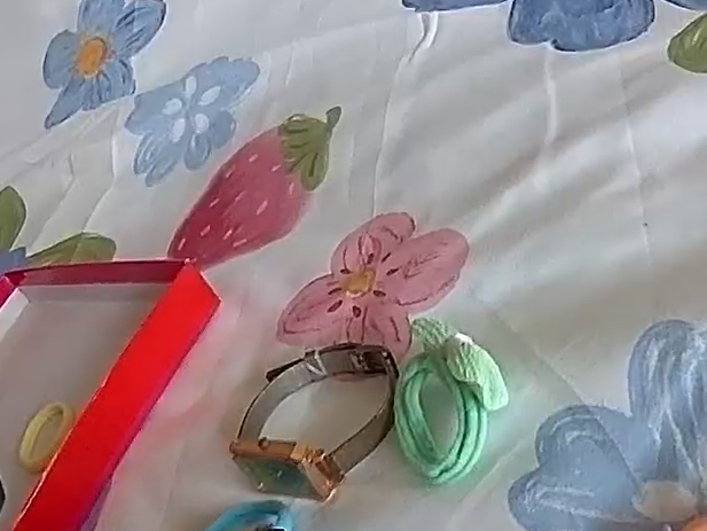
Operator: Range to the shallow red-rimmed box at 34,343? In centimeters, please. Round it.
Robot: 39 centimeters.
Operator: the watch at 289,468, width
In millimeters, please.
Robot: 66 millimeters.
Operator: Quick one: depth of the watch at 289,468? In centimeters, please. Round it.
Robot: 22 centimeters.
